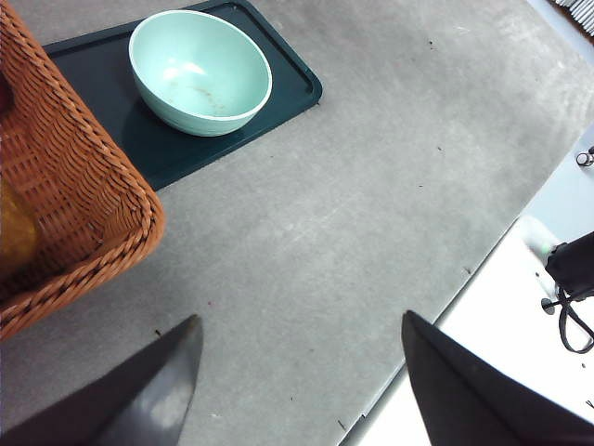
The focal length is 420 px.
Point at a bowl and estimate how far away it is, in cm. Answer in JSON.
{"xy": [200, 70], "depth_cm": 42.3}
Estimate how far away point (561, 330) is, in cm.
46.4
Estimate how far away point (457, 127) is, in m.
0.561
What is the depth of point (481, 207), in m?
0.508
